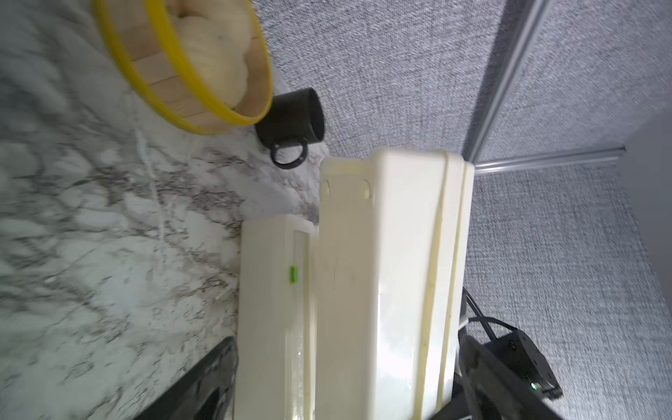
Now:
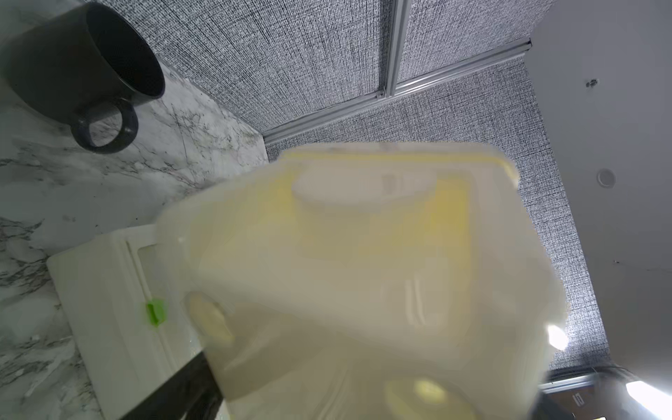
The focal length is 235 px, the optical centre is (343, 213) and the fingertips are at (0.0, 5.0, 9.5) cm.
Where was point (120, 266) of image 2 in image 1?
[284, 236]
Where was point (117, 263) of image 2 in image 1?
[283, 234]
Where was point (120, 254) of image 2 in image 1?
[287, 229]
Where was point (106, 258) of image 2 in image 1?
[277, 229]
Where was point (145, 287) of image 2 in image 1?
[292, 255]
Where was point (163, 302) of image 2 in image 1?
[299, 269]
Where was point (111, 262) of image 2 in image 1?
[280, 233]
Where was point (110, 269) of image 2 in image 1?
[278, 237]
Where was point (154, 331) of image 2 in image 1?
[291, 288]
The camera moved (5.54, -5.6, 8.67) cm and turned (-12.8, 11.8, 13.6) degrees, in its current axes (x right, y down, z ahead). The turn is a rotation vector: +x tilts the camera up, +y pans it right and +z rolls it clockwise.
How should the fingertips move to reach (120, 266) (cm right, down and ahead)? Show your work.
Match in image 1: (284, 236)
Lens distortion: small
Without the rotation = (284, 236) rotated by (12.8, -11.8, -13.6) degrees = (231, 204)
Disparity in x = 231 - 120 = 111 px
Pixels from centre = 231 - 343 = -112 px
Depth = (focal length * move right - pixels from centre * move ahead) / disparity = (235 * 5.54 - (-112) * 8.67) / 111 = (1301.9 - (-971.04)) / 111 = 2272.94 / 111 = 20.5 cm
Right of the camera: about -19.6 cm
Down from the camera: about 4.3 cm
Offset = (right, down, depth) - fingertips = (-19.6, 4.3, 20.5) - (0.0, 5.0, 9.5) = (-19.6, -0.7, 11.0) cm
Between the fingers? no
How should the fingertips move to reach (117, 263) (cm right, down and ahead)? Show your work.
Match in image 1: (283, 234)
Lens distortion: small
Without the rotation = (283, 234) rotated by (12.8, -11.8, -13.6) degrees = (229, 202)
Disparity in x = 229 - 117 = 112 px
Pixels from centre = 229 - 343 = -114 px
Depth = (focal length * move right - pixels from centre * move ahead) / disparity = (235 * 5.54 - (-114) * 8.67) / 112 = (1301.9 - (-988.38)) / 112 = 2290.28 / 112 = 20.4 cm
Right of the camera: about -19.7 cm
Down from the camera: about 4.0 cm
Offset = (right, down, depth) - fingertips = (-19.7, 4.0, 20.4) - (0.0, 5.0, 9.5) = (-19.7, -1.0, 10.9) cm
Between the fingers? no
